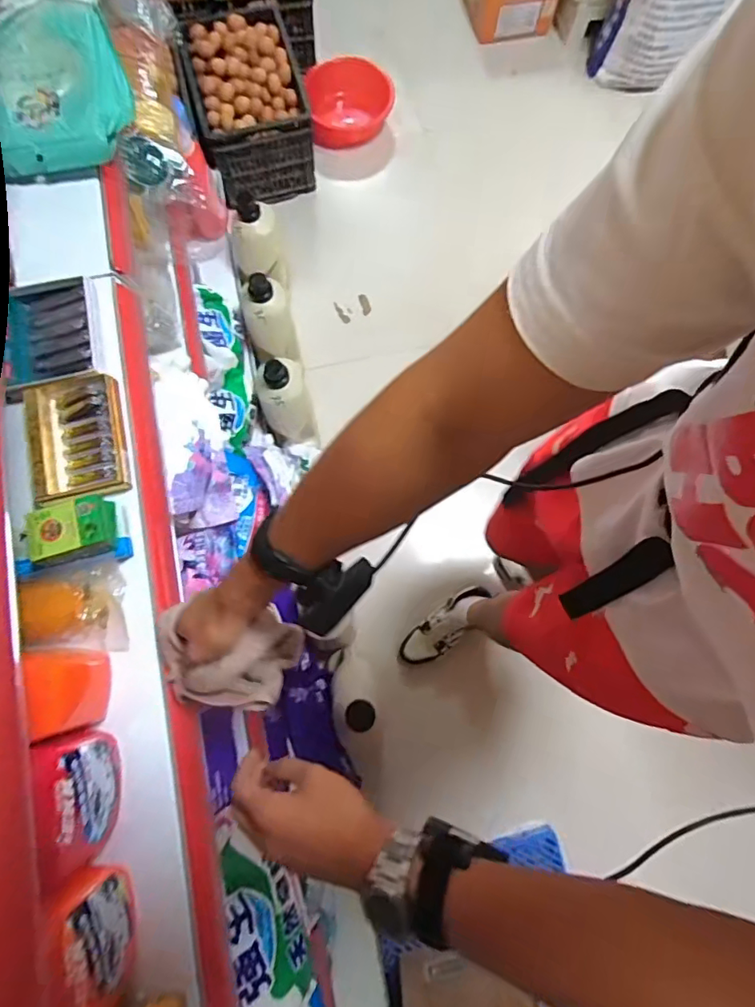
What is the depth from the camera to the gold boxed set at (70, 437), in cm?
59.1
